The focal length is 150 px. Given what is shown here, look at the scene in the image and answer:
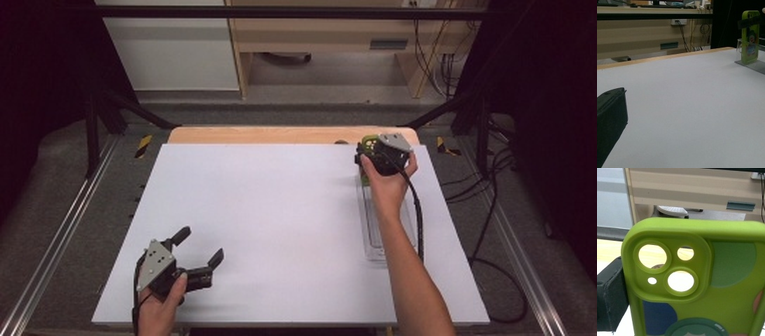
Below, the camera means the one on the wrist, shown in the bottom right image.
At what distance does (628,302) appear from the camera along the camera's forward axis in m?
0.079

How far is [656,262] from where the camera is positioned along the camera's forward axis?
0.306 meters

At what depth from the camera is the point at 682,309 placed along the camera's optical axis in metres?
0.074

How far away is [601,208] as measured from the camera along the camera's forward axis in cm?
134.6

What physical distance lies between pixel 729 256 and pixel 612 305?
5.4cm

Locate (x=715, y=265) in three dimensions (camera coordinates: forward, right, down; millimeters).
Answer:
(65, 15, 6)

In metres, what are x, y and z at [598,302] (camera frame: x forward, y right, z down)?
(0.062, -0.033, 0.020)

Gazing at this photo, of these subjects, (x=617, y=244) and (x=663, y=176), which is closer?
(x=617, y=244)

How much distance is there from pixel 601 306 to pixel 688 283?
0.185m

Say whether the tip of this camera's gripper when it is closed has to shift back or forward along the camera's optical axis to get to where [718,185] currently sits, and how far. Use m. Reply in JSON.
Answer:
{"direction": "forward", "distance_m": 1.018}

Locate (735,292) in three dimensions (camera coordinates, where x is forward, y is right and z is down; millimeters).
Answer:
(70, 25, 19)

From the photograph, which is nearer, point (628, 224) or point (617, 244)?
point (617, 244)

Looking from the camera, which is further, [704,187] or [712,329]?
[704,187]

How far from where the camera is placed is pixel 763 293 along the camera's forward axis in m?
0.069

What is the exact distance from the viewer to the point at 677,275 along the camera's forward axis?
25.2 centimetres

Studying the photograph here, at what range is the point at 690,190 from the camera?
118.4 centimetres

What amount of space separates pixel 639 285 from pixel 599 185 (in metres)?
1.427

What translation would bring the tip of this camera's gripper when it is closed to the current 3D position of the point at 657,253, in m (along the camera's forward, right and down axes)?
(0.214, -0.061, -0.003)

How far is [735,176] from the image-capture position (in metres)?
1.070

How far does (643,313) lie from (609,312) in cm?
1.9

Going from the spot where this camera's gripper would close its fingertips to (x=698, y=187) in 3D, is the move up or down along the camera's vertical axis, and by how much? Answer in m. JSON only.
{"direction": "up", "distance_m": 0.502}

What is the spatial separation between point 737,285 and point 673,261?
3.1 centimetres

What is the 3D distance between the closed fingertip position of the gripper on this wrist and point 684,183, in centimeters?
117.1

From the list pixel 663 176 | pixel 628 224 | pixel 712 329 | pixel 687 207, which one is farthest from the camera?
pixel 628 224

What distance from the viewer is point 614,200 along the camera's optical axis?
1.289 meters

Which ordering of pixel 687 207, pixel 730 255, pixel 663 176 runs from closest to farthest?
1. pixel 730 255
2. pixel 663 176
3. pixel 687 207
